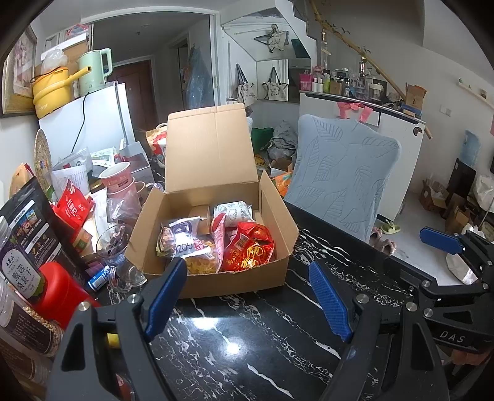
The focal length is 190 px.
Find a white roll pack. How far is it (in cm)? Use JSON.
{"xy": [235, 211], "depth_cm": 41.5}
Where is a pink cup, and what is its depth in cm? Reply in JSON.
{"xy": [119, 179], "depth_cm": 36.0}
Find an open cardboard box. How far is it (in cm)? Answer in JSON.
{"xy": [278, 222], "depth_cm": 32.8}
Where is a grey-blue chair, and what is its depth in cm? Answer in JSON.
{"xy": [343, 173], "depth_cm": 66.0}
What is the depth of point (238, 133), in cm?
47.1
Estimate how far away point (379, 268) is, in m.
0.322
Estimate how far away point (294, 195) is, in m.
0.797
